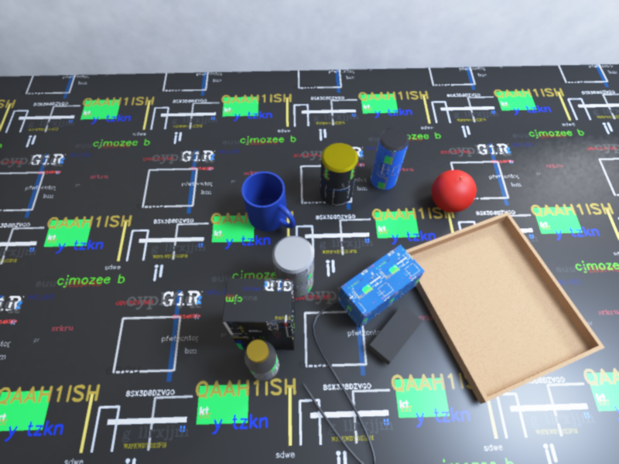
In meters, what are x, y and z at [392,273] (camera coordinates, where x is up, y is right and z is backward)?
(-0.069, 0.138, -0.708)

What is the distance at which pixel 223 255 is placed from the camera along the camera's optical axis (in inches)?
31.61

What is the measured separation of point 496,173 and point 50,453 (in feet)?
3.091

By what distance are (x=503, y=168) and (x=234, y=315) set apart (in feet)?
2.134

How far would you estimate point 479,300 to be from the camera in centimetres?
76.0

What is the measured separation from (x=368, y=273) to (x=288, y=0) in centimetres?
58.7

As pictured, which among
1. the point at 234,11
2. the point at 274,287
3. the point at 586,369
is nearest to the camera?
the point at 274,287

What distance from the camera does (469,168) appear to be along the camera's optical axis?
0.898 metres

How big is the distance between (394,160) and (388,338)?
317 mm

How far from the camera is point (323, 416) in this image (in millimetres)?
670

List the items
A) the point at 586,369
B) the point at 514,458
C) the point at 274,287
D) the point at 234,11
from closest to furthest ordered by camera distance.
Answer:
the point at 274,287
the point at 514,458
the point at 586,369
the point at 234,11

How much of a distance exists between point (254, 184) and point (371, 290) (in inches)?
11.69

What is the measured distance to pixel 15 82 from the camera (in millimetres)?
1013

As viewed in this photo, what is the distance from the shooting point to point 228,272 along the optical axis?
787 millimetres

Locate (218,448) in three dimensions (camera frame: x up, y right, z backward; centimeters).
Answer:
(-33.1, -13.9, -65.2)

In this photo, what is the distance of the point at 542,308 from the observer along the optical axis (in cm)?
75.3

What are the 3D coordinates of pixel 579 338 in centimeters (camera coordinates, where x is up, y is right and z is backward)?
(-18.2, 46.3, -72.9)

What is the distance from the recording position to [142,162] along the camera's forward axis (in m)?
0.904

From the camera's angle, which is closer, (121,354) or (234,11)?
(121,354)

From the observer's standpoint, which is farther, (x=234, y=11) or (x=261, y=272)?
(x=234, y=11)

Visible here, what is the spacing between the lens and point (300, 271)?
0.660 meters

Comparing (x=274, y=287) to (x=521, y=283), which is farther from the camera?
(x=521, y=283)

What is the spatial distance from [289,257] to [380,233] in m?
0.234
